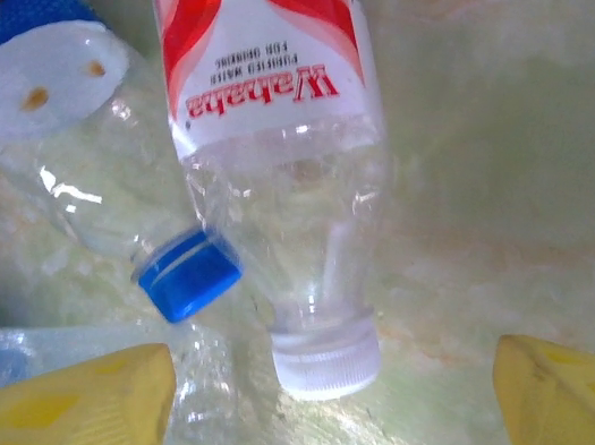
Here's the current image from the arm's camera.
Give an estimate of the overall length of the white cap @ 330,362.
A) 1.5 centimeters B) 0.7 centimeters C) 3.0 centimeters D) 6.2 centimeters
C) 3.0 centimeters
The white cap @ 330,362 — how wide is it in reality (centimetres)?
1.9 centimeters
